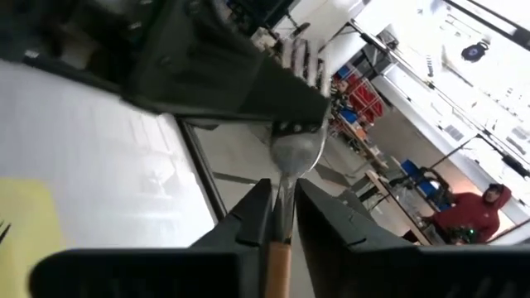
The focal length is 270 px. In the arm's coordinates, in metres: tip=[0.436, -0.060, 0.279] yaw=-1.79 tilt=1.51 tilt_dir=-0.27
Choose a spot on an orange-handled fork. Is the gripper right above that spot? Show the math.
Orange-handled fork: pixel (291, 153)
Spot straight below the gripper: below the picture
Error right in the picture ≈ -0.010 m
Error up in the picture ≈ 0.007 m
Picture right, in the arm's axes = (cos(yaw), sin(yaw)) = (cos(-1.79), sin(-1.79)) = (-0.217, -0.976)
Picture up, in the arm's axes = (-sin(yaw), cos(yaw)) = (0.976, -0.217)
Move = error right · picture right + error up · picture up = -0.010 · (-0.217, -0.976) + 0.007 · (0.976, -0.217) = (0.009, 0.008) m
Goal = tip + move = (0.436, -0.060) + (0.009, 0.008) = (0.445, -0.052) m
Distance to move = √(0.009² + 0.008²) = 0.012 m
Lined up (within 0.02 m)? 0.012 < 0.02, so yes
